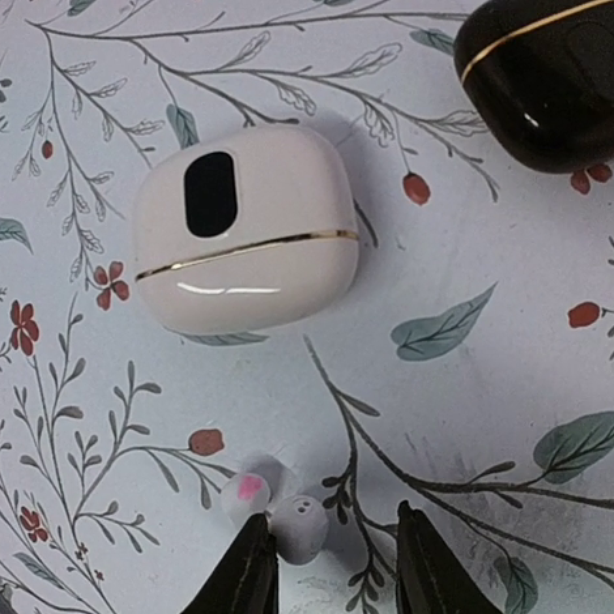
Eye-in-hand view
In this wrist-cam shot, is the white charging case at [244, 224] on the left or the right side of the fingers? Tell me briefly. The answer is left.
Please estimate the fingertips' distance from the white earbud at [299, 517]. Tell me briefly. It's 0.5 inches.
What forward advance puts the fingertips level with the white charging case? Tell me briefly. Around 0.9 inches to go.
